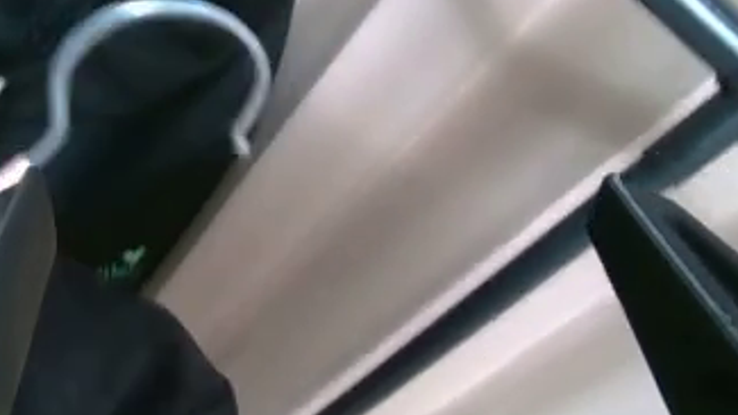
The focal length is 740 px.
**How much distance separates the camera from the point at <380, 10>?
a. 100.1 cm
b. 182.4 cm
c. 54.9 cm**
c

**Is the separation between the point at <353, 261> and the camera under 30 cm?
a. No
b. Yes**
a

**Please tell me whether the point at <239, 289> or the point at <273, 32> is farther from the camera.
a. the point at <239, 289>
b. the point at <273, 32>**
a

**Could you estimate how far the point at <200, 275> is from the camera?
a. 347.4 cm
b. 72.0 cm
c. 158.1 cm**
b

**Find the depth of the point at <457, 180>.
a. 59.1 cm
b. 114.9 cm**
a

